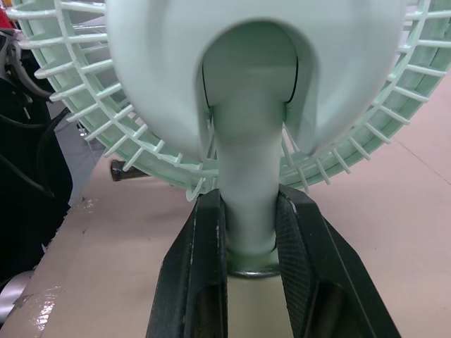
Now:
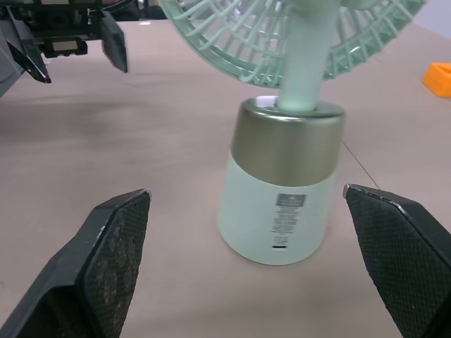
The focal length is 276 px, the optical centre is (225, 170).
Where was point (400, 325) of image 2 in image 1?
on the gripper
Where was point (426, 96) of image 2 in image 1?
out of view
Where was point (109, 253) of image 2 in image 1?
on the gripper
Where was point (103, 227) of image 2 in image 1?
on the gripper
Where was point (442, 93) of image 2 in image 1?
out of view
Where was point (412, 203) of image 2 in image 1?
on the gripper
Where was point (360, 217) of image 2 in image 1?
on the gripper
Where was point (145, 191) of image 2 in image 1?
on the gripper
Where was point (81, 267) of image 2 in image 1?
on the gripper
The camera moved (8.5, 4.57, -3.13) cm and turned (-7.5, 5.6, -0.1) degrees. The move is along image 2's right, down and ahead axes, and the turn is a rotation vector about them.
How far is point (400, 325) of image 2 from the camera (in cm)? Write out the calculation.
Match in image 1: it moves with the camera, so can't triangulate
Estimated depth: about 6.9 cm
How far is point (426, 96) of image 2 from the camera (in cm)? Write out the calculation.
Match in image 1: out of view, so can't triangulate
Estimated depth: about 37.4 cm
